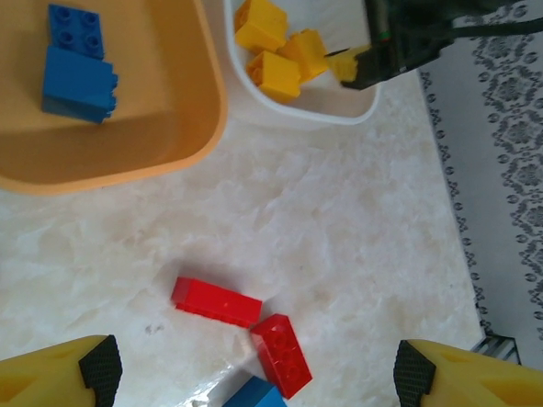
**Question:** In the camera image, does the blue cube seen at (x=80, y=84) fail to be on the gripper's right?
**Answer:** yes

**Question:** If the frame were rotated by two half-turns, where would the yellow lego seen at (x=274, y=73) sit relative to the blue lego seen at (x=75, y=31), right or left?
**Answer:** right

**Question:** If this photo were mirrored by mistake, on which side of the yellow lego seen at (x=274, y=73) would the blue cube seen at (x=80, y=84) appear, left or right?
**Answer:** right

